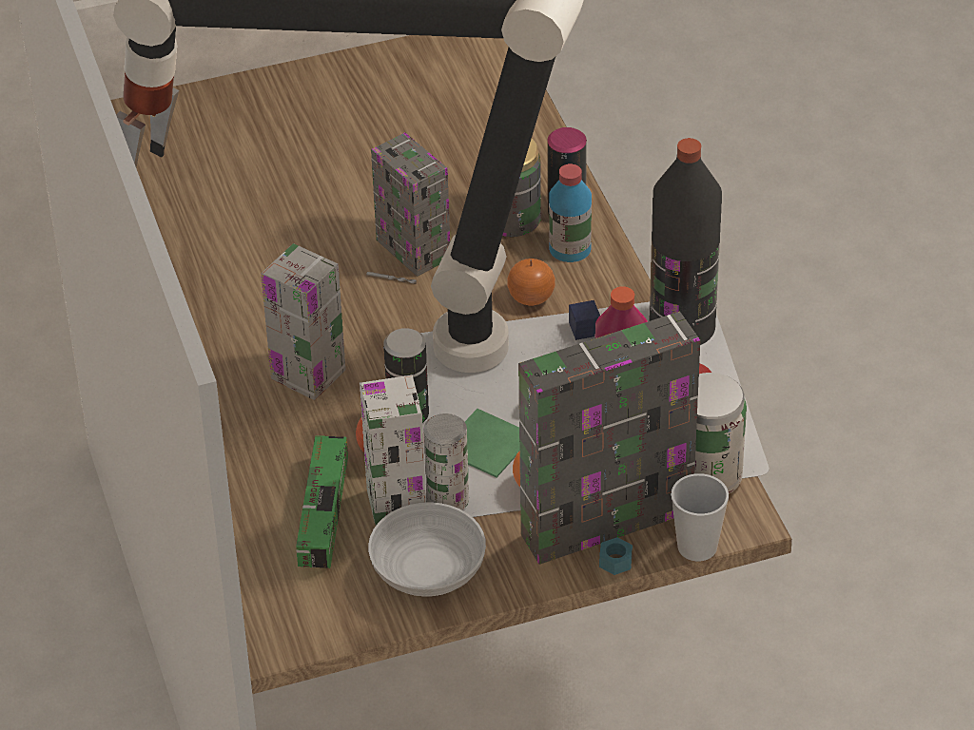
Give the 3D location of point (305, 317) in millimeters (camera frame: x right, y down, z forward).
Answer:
(-228, -59, 3728)

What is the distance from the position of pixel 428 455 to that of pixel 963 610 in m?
1.197

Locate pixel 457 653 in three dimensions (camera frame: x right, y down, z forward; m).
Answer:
(-0.043, 0.433, 4.431)

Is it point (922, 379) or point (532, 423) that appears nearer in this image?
point (532, 423)

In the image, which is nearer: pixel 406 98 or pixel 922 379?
pixel 406 98

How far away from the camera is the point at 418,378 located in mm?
3728

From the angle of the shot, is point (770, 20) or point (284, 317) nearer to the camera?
point (284, 317)

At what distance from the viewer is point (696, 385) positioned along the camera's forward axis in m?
3.518

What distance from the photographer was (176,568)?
3.825 meters

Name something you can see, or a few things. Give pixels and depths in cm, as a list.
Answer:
- nut (618, 549): 362.2 cm
- bottle (570, 216): 395.2 cm

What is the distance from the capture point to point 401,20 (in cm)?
349.9

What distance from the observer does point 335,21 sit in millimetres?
3528

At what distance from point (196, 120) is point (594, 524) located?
39.30 inches

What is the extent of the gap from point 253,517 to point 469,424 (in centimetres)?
30.9

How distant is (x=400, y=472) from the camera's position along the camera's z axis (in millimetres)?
3605

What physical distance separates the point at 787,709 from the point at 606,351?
1.073 m

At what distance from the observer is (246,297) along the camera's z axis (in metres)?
3.972

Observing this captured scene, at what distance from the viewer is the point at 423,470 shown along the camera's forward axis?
3.610 meters
